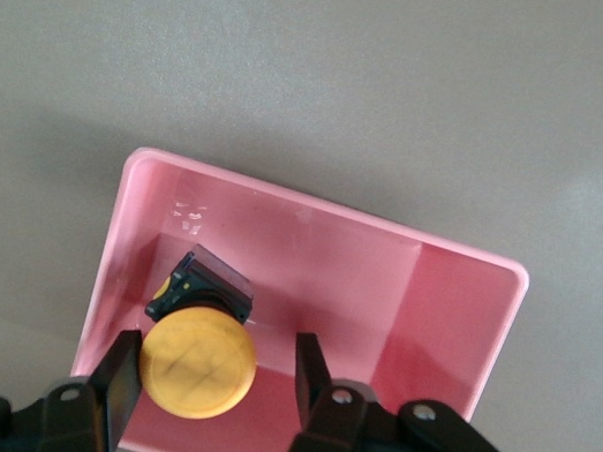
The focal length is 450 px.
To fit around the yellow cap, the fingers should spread 0.039m.
